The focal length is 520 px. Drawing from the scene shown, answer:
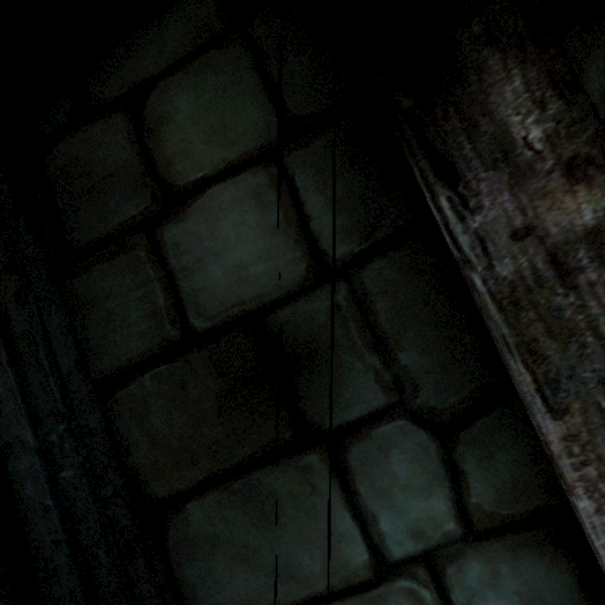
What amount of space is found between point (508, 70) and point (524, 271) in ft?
1.27

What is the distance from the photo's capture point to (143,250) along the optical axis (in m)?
1.25

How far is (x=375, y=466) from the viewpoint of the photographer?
105 centimetres

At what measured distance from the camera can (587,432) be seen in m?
0.89

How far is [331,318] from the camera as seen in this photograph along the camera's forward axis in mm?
1068

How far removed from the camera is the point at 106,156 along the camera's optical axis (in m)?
1.28

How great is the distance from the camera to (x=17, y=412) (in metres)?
1.15

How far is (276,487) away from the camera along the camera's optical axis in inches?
44.1

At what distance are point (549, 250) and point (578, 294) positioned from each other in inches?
3.7

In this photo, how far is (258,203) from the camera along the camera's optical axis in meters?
1.14

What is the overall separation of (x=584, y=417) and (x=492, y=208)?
0.41 m

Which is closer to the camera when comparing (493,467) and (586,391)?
(586,391)

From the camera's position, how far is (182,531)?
1199mm

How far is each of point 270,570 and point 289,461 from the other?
23 centimetres

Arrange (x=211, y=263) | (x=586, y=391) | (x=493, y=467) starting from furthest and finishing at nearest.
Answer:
1. (x=211, y=263)
2. (x=493, y=467)
3. (x=586, y=391)

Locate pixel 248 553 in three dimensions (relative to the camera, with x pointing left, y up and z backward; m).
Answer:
(0.11, -0.53, -1.13)

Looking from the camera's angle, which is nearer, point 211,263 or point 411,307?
point 411,307

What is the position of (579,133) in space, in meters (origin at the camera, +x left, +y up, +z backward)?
(-0.51, 0.31, -0.90)

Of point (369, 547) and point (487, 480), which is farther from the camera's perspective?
point (369, 547)

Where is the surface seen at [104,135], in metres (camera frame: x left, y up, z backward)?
(0.47, 0.40, -1.28)

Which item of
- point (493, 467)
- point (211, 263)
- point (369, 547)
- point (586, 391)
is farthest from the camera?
point (211, 263)

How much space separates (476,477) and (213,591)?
24.8 inches

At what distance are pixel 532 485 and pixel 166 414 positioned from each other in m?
0.79
